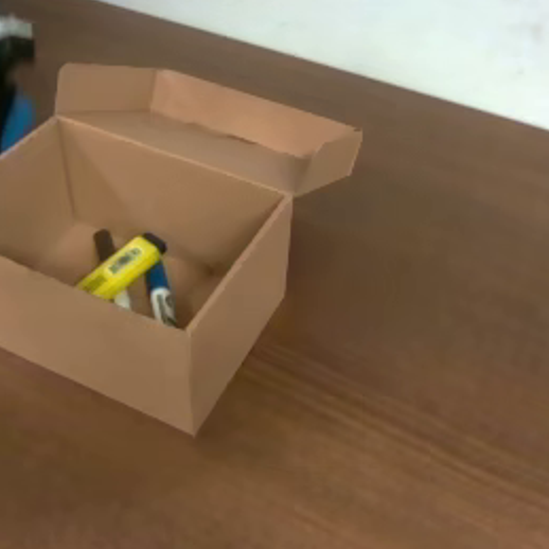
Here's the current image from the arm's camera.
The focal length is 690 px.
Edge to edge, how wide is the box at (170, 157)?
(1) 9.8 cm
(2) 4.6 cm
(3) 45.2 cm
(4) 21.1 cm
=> 4
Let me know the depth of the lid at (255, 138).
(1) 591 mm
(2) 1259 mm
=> 1
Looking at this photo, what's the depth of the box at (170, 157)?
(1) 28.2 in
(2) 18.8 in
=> 2
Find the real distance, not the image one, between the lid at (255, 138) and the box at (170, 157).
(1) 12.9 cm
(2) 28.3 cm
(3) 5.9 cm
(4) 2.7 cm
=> 1
